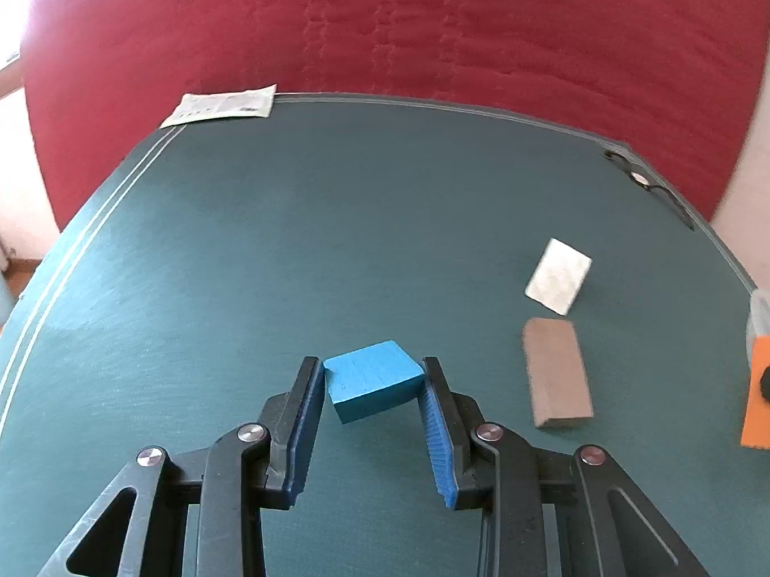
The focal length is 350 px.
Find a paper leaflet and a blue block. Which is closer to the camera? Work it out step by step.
Paper leaflet: at (223, 105), depth ≈ 38.3 cm
Blue block: at (373, 380), depth ≈ 10.7 cm
Depths: 10.7 < 38.3
Answer: blue block
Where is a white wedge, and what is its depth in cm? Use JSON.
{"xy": [559, 276], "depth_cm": 19.3}
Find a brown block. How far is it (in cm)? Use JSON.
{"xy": [557, 372], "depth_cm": 14.8}
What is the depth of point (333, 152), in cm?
31.1
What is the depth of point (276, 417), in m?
0.087
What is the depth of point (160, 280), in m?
0.184
